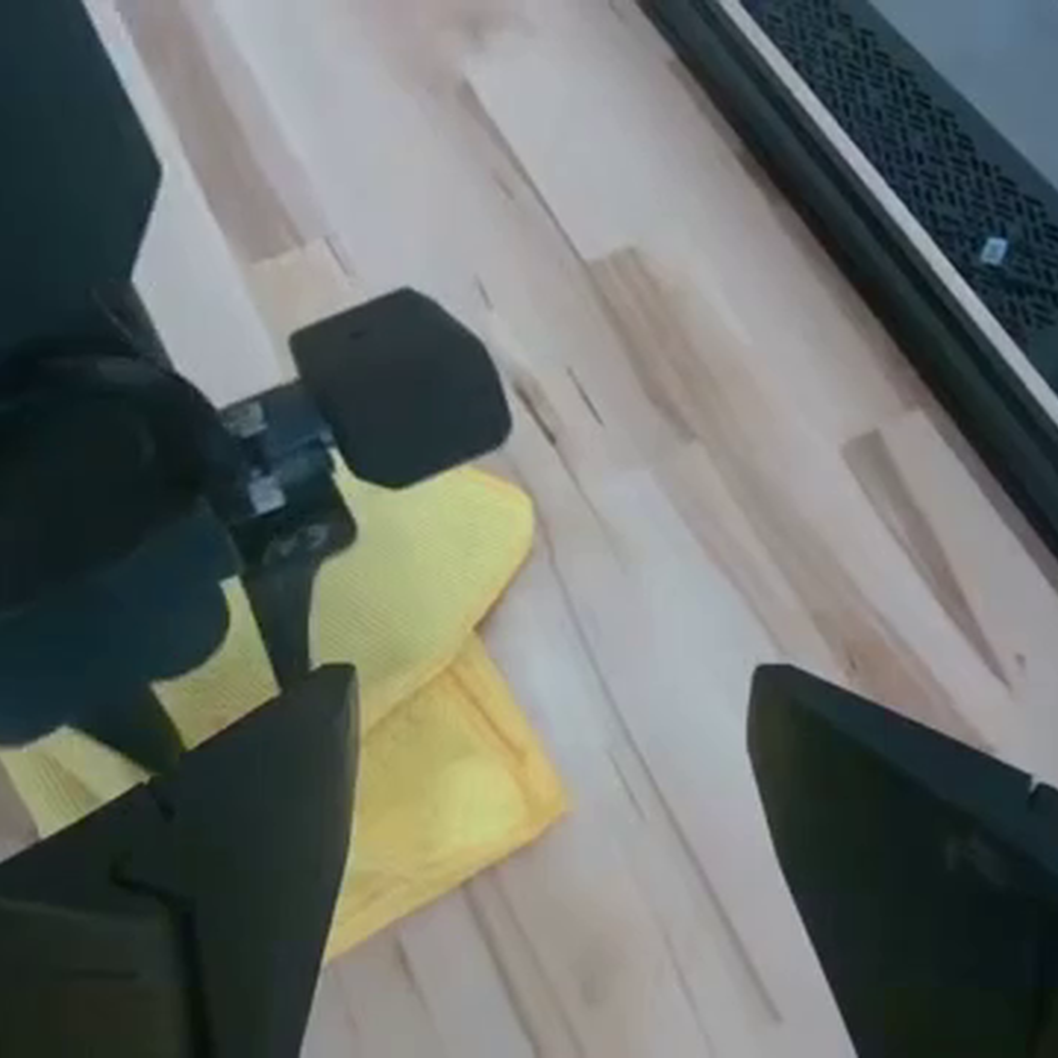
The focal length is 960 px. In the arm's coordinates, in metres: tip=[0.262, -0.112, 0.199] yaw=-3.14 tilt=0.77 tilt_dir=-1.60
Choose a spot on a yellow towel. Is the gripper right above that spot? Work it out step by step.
Yellow towel: at (456, 780)
Spot straight below the gripper: (478, 856)
Error right in the picture ≈ -0.007 m
Error up in the picture ≈ 0.024 m
Picture right, in the arm's axes = (cos(yaw), sin(yaw)) = (cos(-3.14), sin(-3.14)) = (-1.000, -0.002)
Picture up, in the arm's axes = (-sin(yaw), cos(yaw)) = (0.002, -1.000)
Move = error right × picture right + error up × picture up = -0.007 × (-1.000, -0.002) + 0.024 × (0.002, -1.000) = (0.007, -0.024) m
Goal = tip + move = (0.262, -0.112) + (0.007, -0.024) = (0.269, -0.136) m
Distance to move = √(0.007² + (-0.024)²) = 0.025 m
Lined up (within 0.02 m)? 0.025 ≥ 0.02, so no
